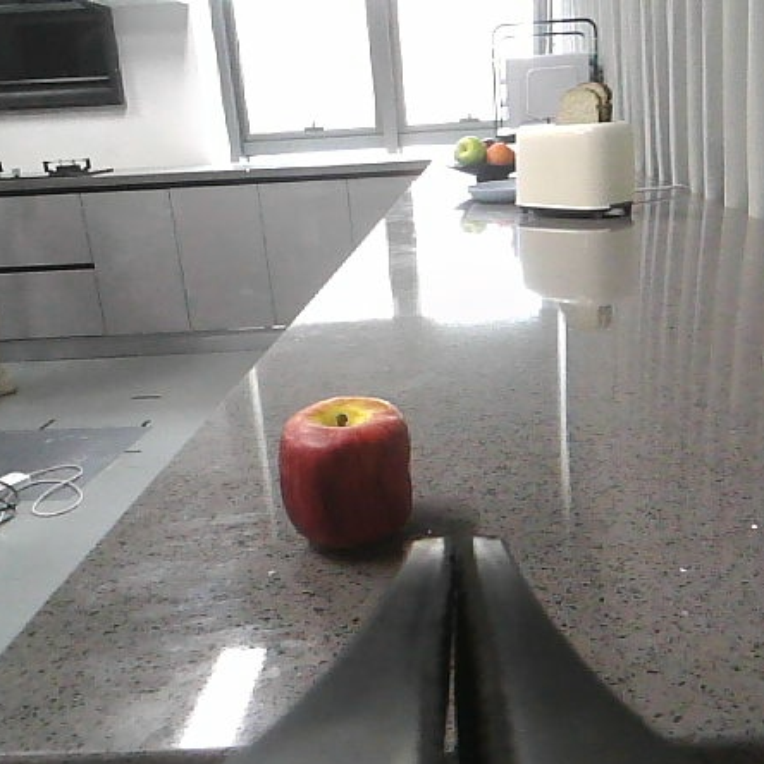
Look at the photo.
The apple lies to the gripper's left.
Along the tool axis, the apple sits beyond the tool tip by 26.0 cm.
